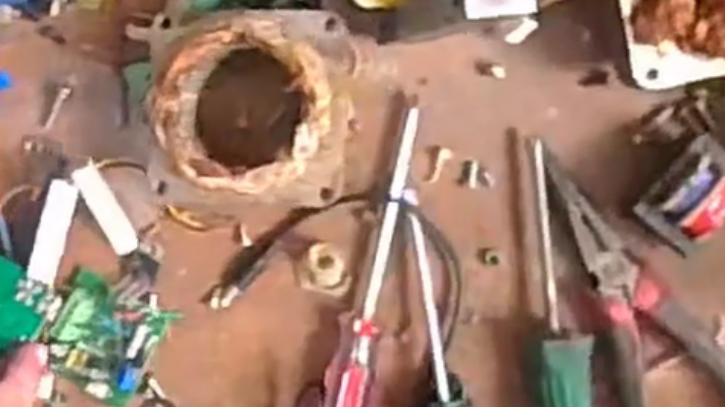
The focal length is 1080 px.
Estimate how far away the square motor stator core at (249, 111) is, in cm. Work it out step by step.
Opposite edges: (145, 105), (354, 105)
Actual size ≈ 8.8 cm
Size in the image = 354 - 145 = 209 px
Distance = focal length × actual size / size in the image = 1080 × 8.8 / 209 = 45.5 cm
